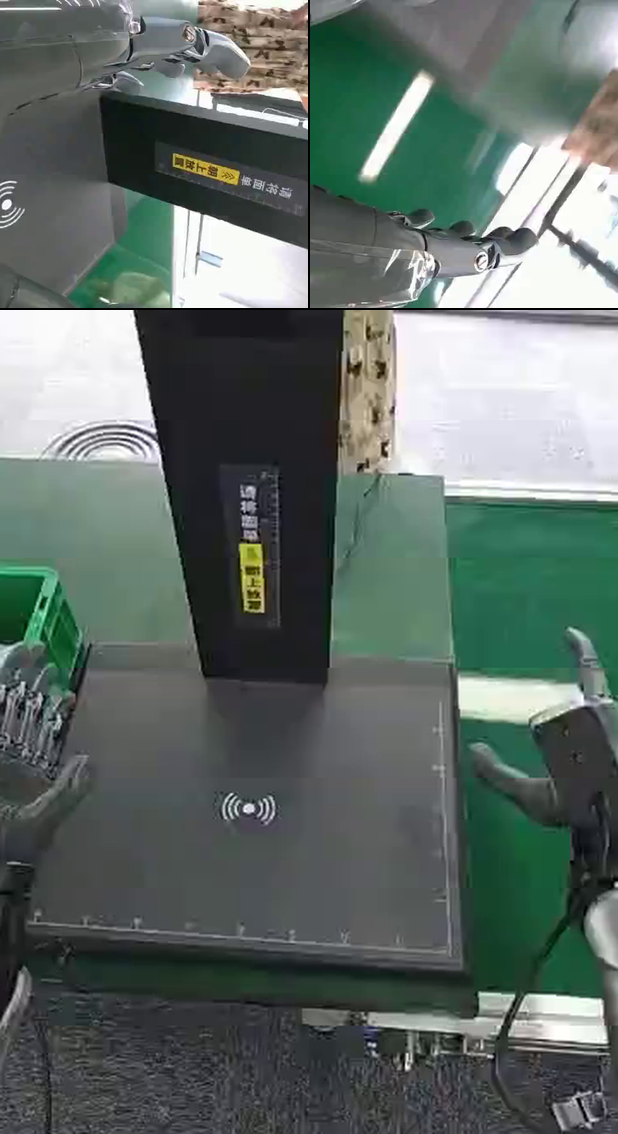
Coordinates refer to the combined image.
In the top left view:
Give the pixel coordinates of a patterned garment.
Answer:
(300, 51)

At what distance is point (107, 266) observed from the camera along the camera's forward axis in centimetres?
47.6

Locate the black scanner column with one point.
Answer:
(262, 180)

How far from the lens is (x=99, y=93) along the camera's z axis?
376 mm

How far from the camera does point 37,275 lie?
335 millimetres

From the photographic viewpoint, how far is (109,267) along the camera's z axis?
47.9 cm
